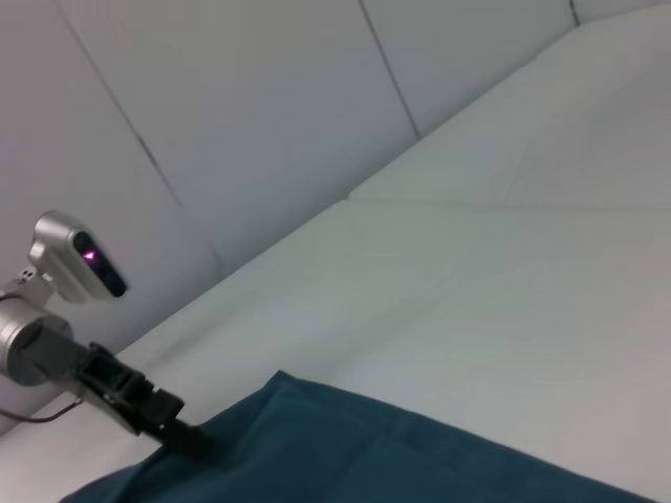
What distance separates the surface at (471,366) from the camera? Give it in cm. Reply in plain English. From the viewpoint of this photo, the surface at (471,366) is 46.9 centimeters away.
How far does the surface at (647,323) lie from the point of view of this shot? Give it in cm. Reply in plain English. From the lens, the surface at (647,323) is about 42.3 centimeters away.
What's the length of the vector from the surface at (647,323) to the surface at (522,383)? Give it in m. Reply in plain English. The surface at (522,383) lies at a distance from the surface at (647,323) of about 0.090 meters.
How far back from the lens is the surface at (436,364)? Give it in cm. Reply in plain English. The distance between the lens and the surface at (436,364) is 49.3 centimeters.
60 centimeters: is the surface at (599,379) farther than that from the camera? no
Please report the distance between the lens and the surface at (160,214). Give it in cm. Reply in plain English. Measured from the camera, the surface at (160,214) is 89.7 centimeters away.
